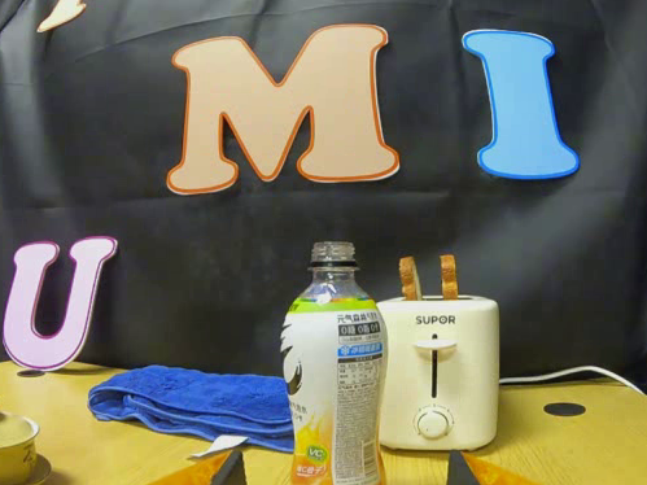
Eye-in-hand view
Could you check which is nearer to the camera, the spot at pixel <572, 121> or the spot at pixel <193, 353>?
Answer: spot at pixel <572, 121>
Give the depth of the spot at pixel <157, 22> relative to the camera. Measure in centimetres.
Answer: 73.2
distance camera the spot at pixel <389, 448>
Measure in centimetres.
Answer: 39.1
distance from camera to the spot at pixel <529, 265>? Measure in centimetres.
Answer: 60.0
